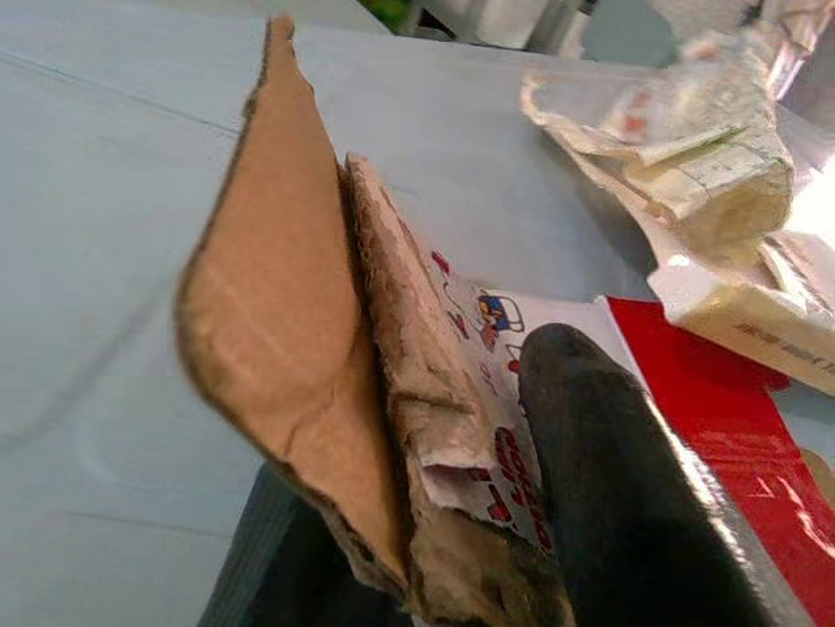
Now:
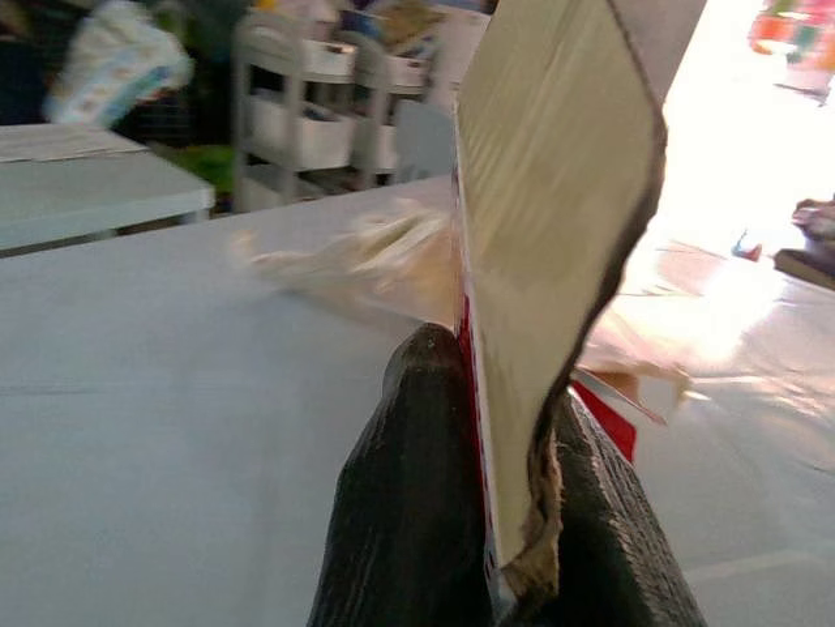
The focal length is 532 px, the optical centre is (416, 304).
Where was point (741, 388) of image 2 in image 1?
out of view
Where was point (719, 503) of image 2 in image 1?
out of view
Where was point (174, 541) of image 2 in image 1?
hidden
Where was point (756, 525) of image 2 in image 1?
out of view
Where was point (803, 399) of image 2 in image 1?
out of view
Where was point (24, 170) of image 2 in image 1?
out of view
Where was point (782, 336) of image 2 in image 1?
out of view
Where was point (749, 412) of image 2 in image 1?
out of view
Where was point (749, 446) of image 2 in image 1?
out of view
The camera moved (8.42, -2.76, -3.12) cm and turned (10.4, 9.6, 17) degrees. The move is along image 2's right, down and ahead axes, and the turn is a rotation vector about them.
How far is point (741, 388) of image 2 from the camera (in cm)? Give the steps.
Match in image 1: out of view, so can't triangulate
Depth by eye ≈ 31.7 cm
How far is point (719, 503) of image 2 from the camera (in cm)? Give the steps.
Match in image 1: out of view, so can't triangulate
Depth by eye ≈ 21.8 cm
